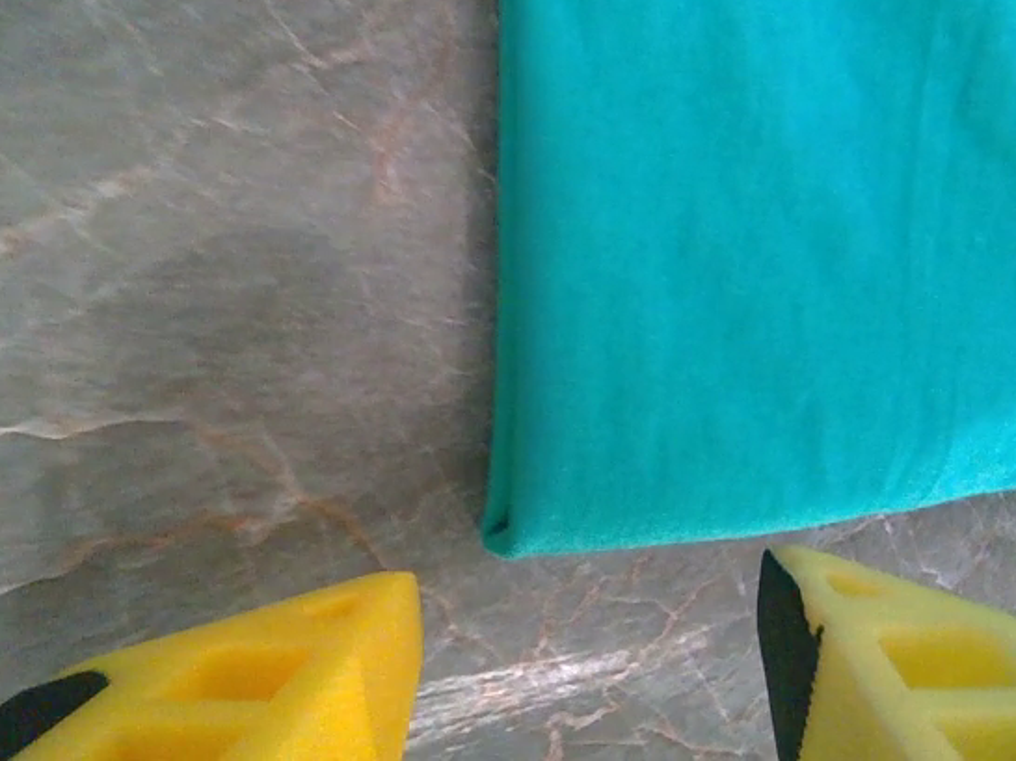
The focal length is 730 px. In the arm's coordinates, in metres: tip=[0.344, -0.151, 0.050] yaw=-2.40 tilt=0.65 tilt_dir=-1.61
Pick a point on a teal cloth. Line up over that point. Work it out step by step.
Teal cloth: at (842, 123)
Going straight down, the gripper lands at: (497, 521)
Offset right in the image: about 0.075 m
Offset up in the image: about 0.073 m
Image right, in the arm's axes = (cos(yaw), sin(yaw)) = (cos(-2.40), sin(-2.40)) = (-0.737, -0.675)
Image up, in the arm's axes = (-sin(yaw), cos(yaw)) = (0.675, -0.737)
Move = offset right * image right + offset up * image up = 0.075 * (-0.737, -0.675) + 0.073 * (0.675, -0.737) = (-0.006, -0.104) m
Goal = tip + move = (0.344, -0.151) + (-0.006, -0.104) = (0.338, -0.255) m
Distance to move = sqrt((-0.006)^2 + (-0.104)^2) = 0.104 m
Lined up before moving (within 0.02 m)? 0.104 >= 0.02, so no
